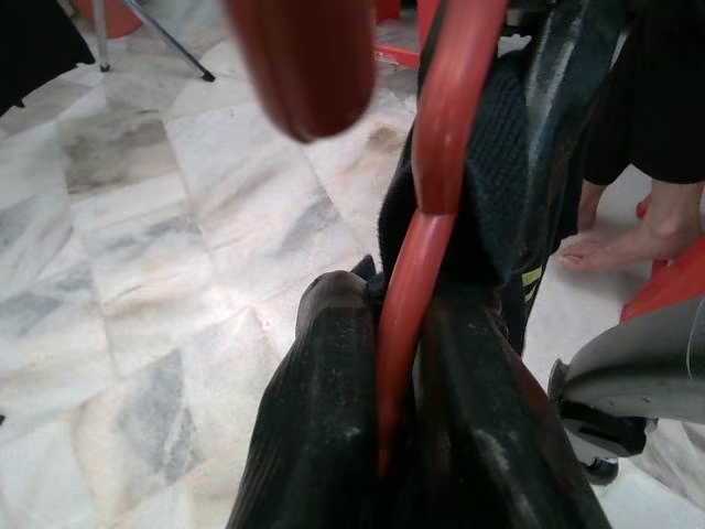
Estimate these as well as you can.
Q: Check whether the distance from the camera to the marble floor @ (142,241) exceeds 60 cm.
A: yes
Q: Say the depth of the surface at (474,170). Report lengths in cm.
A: 6.5
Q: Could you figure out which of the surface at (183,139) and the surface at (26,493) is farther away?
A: surface at (183,139)
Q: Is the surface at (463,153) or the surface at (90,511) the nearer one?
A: surface at (463,153)
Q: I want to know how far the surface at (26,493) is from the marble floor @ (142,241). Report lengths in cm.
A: 55.7
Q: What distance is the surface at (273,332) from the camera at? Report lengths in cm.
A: 92.6
